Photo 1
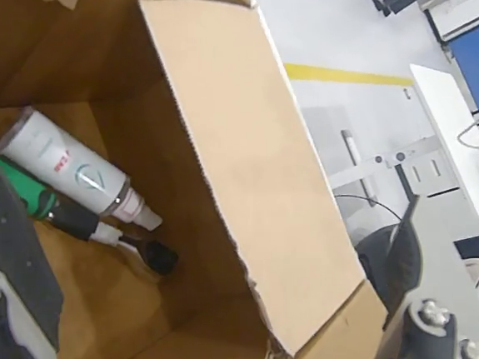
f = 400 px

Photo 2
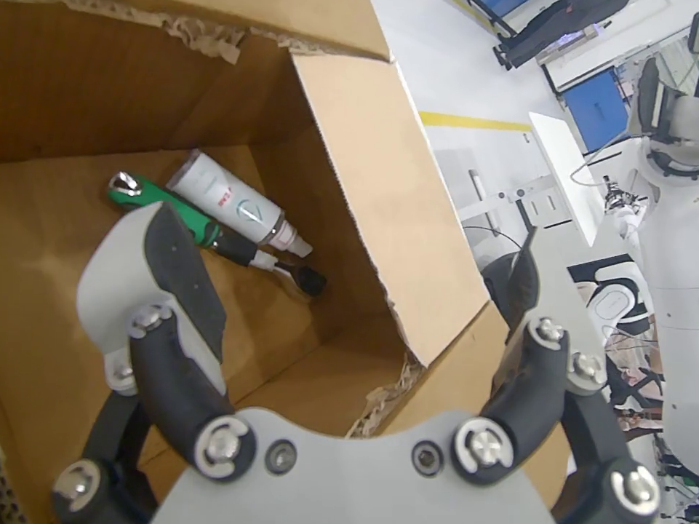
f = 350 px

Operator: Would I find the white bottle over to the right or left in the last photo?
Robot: left
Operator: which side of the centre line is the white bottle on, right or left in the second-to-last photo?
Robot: left
